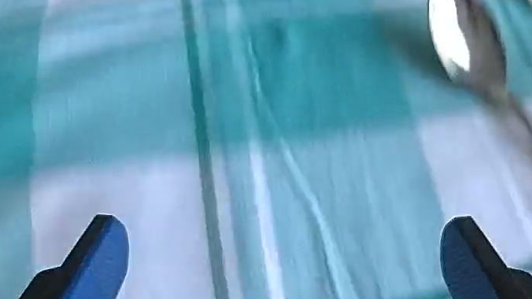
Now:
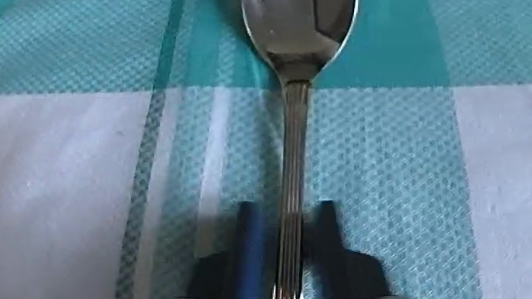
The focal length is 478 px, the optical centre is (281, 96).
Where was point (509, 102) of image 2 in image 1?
[458, 127]
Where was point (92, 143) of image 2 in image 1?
[161, 203]
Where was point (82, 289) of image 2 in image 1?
out of view
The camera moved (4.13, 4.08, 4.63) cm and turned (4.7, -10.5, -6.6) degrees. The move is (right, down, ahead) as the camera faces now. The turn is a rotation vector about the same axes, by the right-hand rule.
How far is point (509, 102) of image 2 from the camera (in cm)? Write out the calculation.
Match in image 1: (458, 127)
Lens distortion: too large to triangulate
Depth by eye ~ 14.7 cm
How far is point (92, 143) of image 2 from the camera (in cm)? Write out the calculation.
Match in image 1: (161, 203)
Lens distortion: too large to triangulate
Depth by eye ~ 14.7 cm
